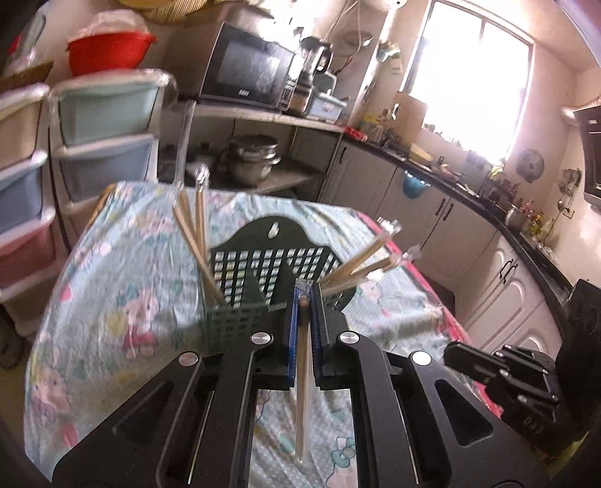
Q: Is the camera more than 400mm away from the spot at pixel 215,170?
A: Yes
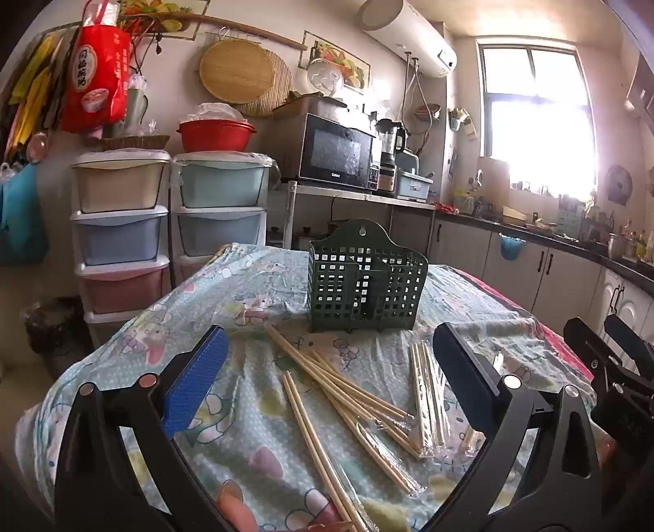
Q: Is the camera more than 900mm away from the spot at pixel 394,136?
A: Yes
